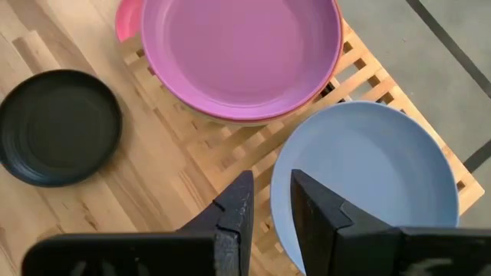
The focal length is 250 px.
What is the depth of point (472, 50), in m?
1.551
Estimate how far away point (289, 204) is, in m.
0.249
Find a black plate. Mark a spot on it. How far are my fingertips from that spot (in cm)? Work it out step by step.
Where the fingertips would meet: at (274, 181), depth ~ 10.9 cm
Black plate: at (62, 123), depth ~ 42.1 cm
Ahead = object depth - fingertip depth = 42.1 - 10.9 = 31.2 cm
Right of the fingertips ~ -33.3 cm
Down from the fingertips ~ -4.4 cm
Straight-line distance = sqrt(ahead**2 + right**2 + down**2) = sqrt(31.2**2 + (-33.3)**2 + (-4.4)**2) = 45.8 cm
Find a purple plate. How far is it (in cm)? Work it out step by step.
Location: (242, 54)
Opposite edges: (149, 60), (337, 60)
Size in pixels = 337 - 149 = 188 px
Actual size ~ 18.0 cm
Depth = focal length * actual size / size in pixels = 250 * 18.0 / 188 = 23.9 cm
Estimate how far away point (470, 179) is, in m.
0.299
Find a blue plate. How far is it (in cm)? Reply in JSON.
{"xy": [358, 146], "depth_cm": 27.1}
